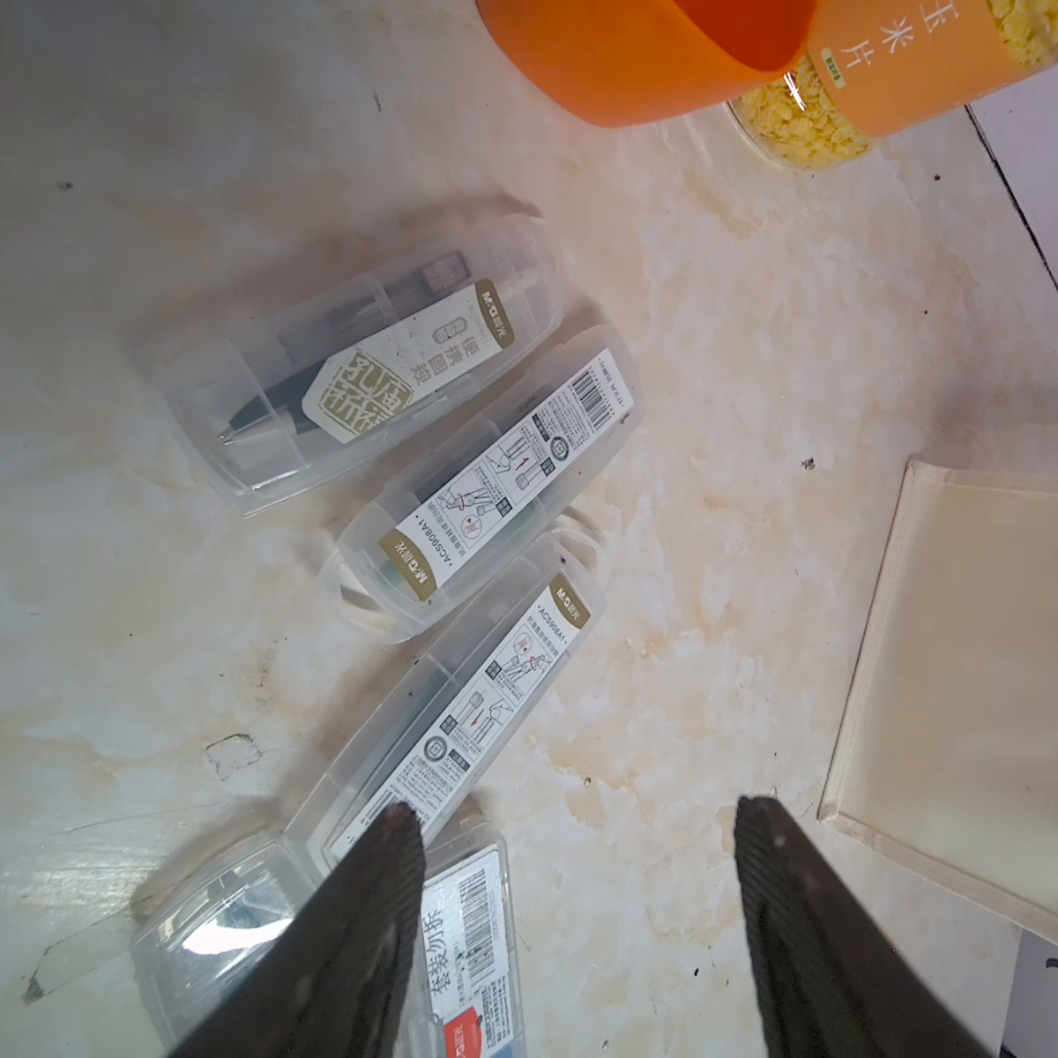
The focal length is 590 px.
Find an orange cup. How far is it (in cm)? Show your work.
Pixel: (628, 60)
Endpoints: (515, 63), (793, 63)
Span in pixels = 793 - 515 = 278 px
Actual span: about 9.5 cm
Distance from the camera = focal length * actual span / span in pixels = 590 * 9.5 / 278 = 20.2 cm
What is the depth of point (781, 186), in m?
0.312
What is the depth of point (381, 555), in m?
0.182
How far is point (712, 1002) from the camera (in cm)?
32.4
